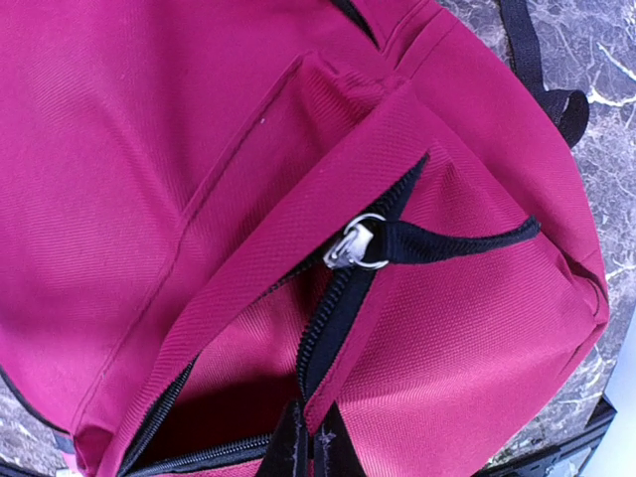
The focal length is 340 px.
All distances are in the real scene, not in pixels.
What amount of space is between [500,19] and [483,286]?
0.615 feet

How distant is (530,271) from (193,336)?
118 millimetres

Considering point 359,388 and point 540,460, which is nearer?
point 359,388

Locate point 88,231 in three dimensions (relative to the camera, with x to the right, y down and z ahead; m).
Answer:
(-0.086, -0.003, 0.114)

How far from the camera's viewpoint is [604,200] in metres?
0.209

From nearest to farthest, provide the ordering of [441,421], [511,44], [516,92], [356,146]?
[356,146], [441,421], [516,92], [511,44]

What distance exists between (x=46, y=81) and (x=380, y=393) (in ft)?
0.522

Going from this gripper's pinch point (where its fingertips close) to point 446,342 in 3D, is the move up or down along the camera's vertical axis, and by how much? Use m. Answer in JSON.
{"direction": "up", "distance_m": 0.018}

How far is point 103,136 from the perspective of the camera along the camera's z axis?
0.101 m

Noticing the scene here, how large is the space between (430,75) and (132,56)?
0.425 ft

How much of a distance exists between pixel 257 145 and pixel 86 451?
0.174 meters

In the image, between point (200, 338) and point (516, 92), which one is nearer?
point (200, 338)

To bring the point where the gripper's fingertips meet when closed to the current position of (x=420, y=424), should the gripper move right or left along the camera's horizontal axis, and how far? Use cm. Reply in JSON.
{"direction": "right", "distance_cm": 4.1}

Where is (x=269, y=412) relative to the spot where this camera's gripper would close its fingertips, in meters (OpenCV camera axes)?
(-0.014, 0.010, 0.017)

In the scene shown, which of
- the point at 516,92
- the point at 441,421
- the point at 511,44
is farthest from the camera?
the point at 511,44

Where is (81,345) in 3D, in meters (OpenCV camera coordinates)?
(-0.104, 0.049, 0.128)

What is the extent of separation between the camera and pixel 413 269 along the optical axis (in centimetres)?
9.9

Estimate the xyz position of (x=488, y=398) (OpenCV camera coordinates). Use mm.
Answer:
(74, 66, 117)

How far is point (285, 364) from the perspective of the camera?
108mm

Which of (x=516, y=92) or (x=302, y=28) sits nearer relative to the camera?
(x=302, y=28)

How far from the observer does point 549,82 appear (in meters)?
0.181

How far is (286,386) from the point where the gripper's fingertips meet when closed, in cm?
1.7

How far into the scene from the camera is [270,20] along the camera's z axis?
3.97 inches

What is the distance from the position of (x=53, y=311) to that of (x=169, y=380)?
0.260 feet

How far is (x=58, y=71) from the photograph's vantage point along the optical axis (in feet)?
0.293

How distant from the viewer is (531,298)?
110 mm

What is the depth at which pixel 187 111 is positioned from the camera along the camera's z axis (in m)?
0.099
